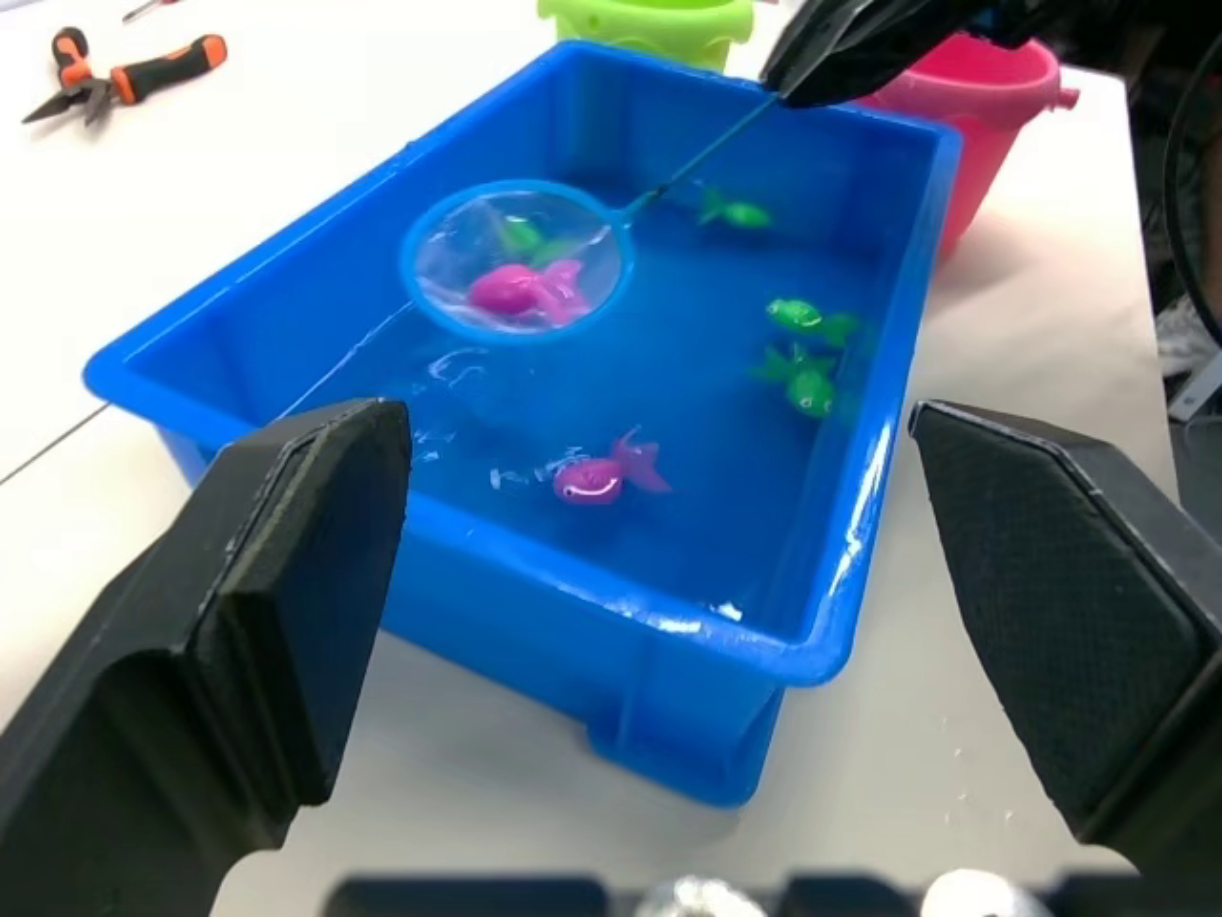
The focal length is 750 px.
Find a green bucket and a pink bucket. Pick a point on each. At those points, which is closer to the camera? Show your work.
Green bucket: at (694, 33), depth ≈ 34.8 cm
Pink bucket: at (1024, 86), depth ≈ 30.0 cm
Depths: 30.0 < 34.8
Closer: pink bucket
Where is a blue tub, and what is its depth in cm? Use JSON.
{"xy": [663, 619], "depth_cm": 14.5}
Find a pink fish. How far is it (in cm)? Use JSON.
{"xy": [592, 482], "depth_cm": 23.5}
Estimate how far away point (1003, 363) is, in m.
0.336
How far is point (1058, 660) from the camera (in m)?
0.069
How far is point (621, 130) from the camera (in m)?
0.356
